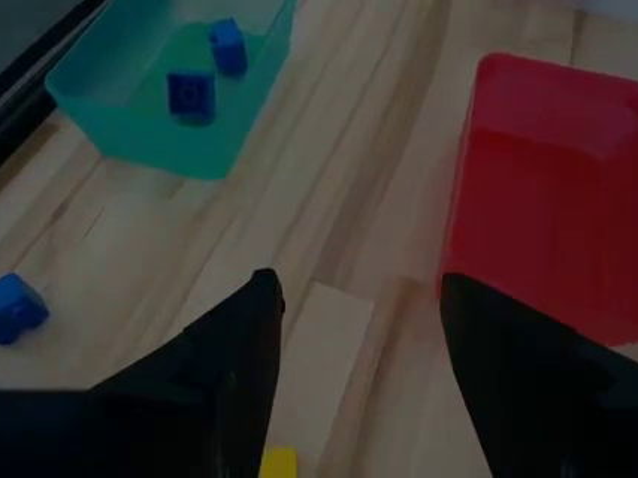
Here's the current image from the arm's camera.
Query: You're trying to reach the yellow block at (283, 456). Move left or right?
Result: Left.
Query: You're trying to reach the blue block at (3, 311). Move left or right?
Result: Left.
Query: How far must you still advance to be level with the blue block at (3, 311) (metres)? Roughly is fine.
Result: 0.14 metres forward.
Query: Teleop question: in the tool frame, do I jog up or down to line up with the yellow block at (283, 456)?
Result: Move the gripper down.
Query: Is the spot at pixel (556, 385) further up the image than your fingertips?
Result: No.
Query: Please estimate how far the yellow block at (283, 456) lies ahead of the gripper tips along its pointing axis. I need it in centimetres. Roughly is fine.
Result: Something like 10 centimetres.
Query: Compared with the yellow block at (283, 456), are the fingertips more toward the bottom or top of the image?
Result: The fingertips are closer to the top edge than the yellow block at (283, 456).
